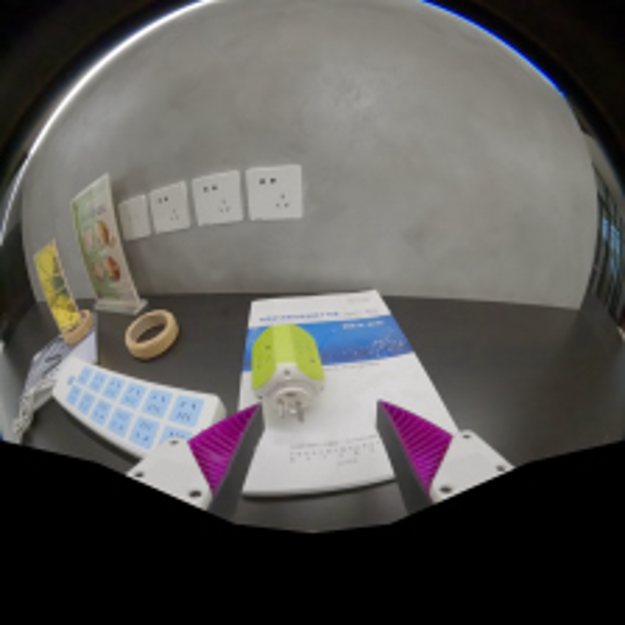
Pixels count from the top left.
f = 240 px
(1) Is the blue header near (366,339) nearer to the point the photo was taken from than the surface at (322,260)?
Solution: yes
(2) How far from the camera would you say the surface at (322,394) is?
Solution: 24.9 cm
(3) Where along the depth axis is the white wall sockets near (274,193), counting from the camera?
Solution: 34.8 cm
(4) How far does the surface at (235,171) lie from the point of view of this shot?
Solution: 32.8 cm
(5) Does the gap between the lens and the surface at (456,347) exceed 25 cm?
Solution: yes
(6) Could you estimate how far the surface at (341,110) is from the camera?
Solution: 26.8 cm
